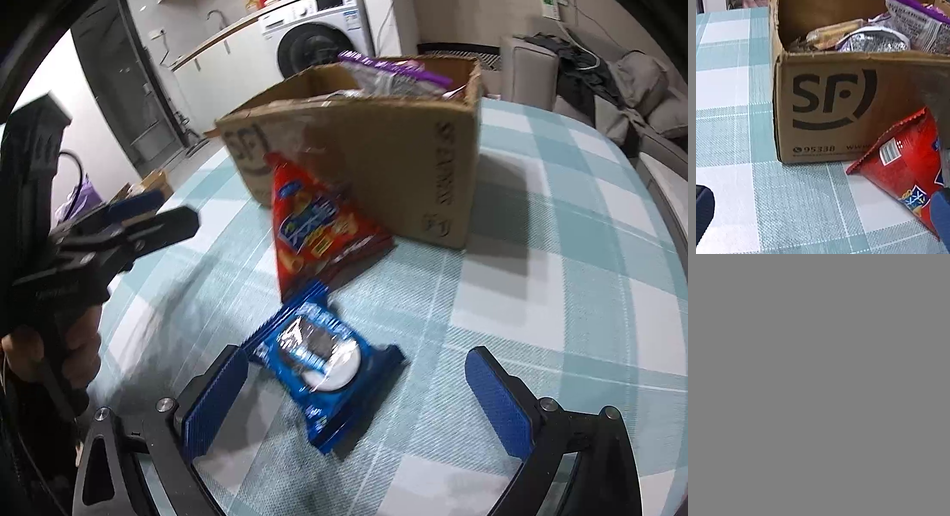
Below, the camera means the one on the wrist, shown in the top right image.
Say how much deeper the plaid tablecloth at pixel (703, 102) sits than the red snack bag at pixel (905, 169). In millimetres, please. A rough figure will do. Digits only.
94

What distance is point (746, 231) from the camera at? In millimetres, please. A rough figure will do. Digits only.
182

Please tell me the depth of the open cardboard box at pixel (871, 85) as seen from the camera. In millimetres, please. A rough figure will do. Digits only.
170

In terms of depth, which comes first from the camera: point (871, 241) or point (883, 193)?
point (871, 241)

